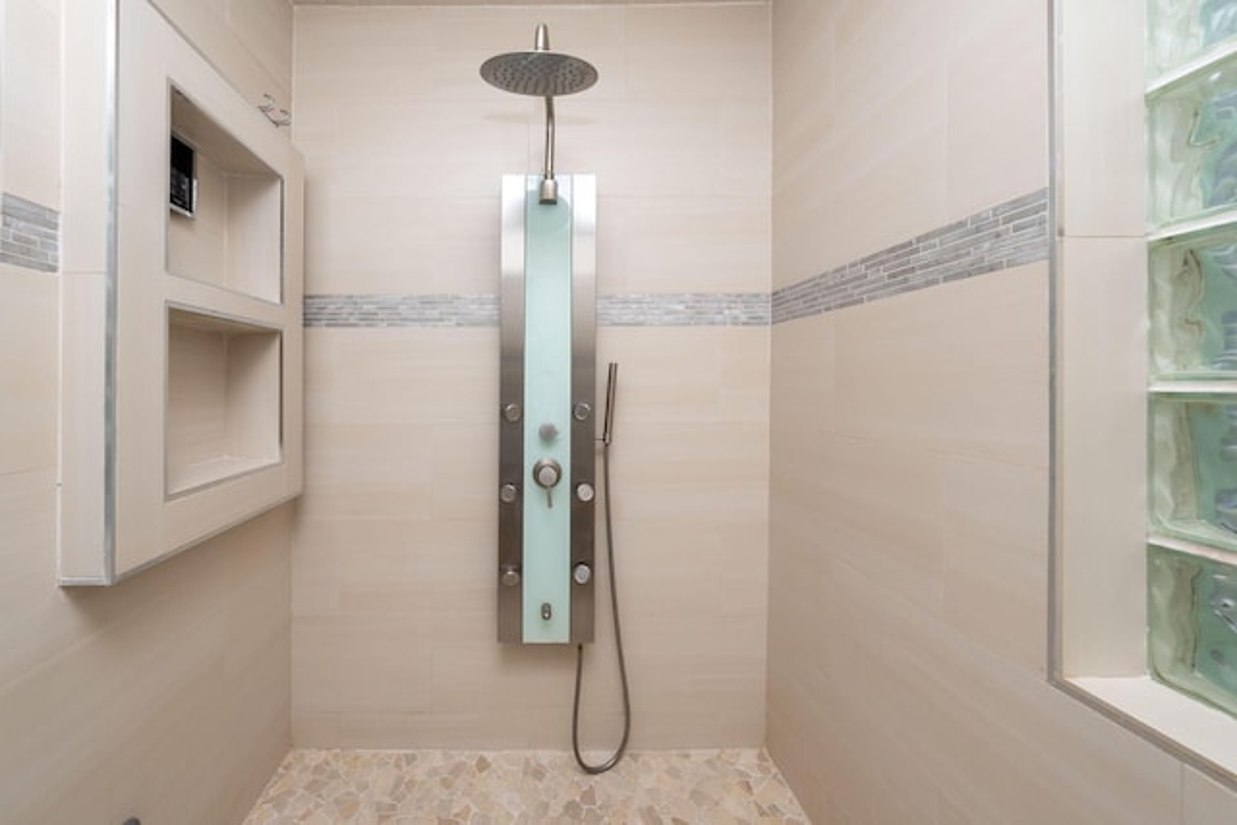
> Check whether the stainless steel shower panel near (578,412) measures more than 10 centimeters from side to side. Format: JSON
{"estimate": true}
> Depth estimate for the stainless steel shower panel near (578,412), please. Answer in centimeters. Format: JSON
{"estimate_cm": 197.7}
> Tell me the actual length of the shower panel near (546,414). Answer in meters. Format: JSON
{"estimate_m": 1.292}
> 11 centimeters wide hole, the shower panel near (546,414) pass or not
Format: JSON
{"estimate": false}
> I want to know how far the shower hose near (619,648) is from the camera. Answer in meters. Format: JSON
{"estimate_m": 2.038}
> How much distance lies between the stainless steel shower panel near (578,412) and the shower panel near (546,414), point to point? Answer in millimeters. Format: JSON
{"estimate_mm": 92}
